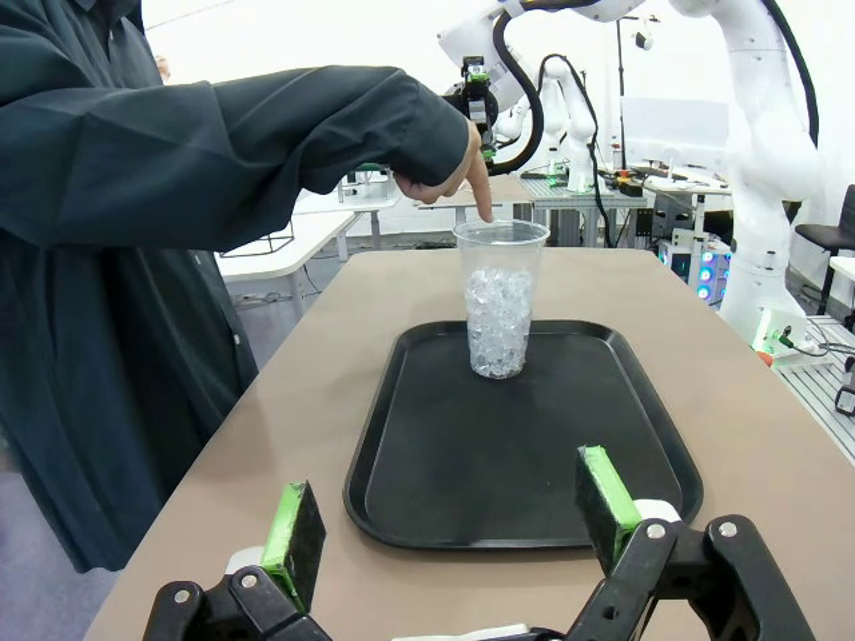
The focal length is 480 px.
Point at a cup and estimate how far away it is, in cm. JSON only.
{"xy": [500, 253], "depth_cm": 41.8}
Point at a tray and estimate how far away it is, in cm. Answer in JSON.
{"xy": [464, 457], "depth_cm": 38.4}
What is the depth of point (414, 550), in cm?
29.8
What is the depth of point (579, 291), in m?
0.695
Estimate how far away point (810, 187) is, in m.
0.559
